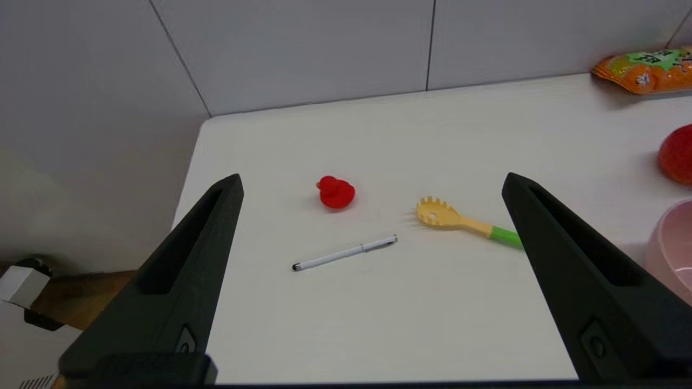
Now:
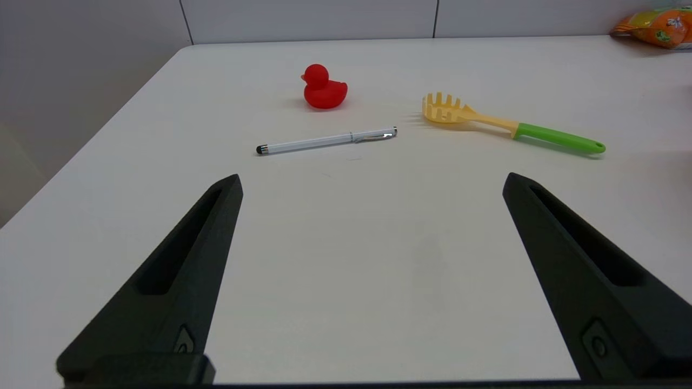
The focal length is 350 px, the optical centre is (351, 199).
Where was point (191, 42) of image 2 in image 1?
[209, 114]
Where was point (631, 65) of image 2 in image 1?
[603, 122]
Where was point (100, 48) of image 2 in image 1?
[132, 129]
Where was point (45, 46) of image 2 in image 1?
[86, 133]
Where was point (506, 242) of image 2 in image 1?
[475, 354]
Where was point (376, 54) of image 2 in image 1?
[376, 123]
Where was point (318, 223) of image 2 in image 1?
[346, 342]
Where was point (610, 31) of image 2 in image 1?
[591, 70]
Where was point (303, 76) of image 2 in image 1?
[317, 185]
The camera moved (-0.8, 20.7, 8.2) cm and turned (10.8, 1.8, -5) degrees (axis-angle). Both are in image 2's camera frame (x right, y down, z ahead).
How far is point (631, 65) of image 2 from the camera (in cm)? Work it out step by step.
Match in image 1: (603, 122)
Lens distortion: small
Without the rotation = (603, 122) rotated by (-10.8, -1.8, 5) degrees = (585, 211)
Parallax in y = 211 - 65 = 146 px
Pixels from centre = 211 - 199 = 12 px
Depth = (focal length * move down - pixels from centre * move ahead) / parallax = (350 * 20.7 - 12 * 8.2) / 146 = (7245 - 98.4) / 146 = 7146.6 / 146 = 48.9 cm
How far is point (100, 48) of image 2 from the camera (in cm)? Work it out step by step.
Match in image 1: (132, 129)
Lens distortion: small
Without the rotation = (132, 129) rotated by (-10.8, -1.8, 5) degrees = (126, 176)
Parallax in y = 176 - 48 = 128 px
Pixels from centre = 176 - 199 = -23 px
Depth = (focal length * move down - pixels from centre * move ahead) / parallax = (350 * 20.7 - (-23) * 8.2) / 128 = (7245 - (-188.6)) / 128 = 7433.6 / 128 = 58.1 cm
